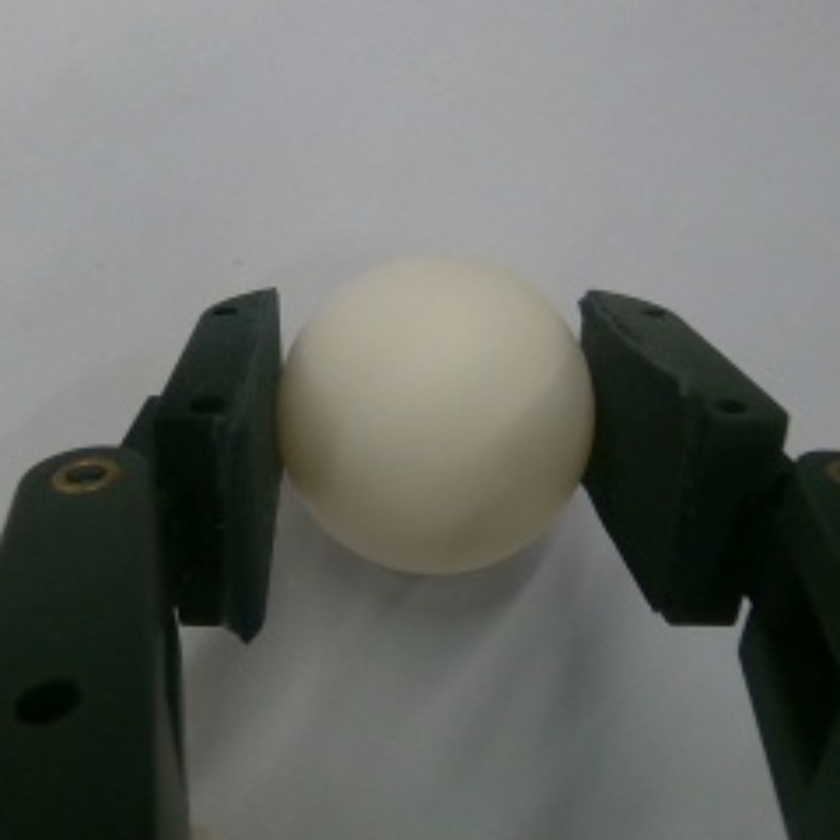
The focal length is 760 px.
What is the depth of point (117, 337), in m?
0.121
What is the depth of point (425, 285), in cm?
8.2
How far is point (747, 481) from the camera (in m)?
0.076
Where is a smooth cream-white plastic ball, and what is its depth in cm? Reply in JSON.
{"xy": [435, 390], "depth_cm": 7.6}
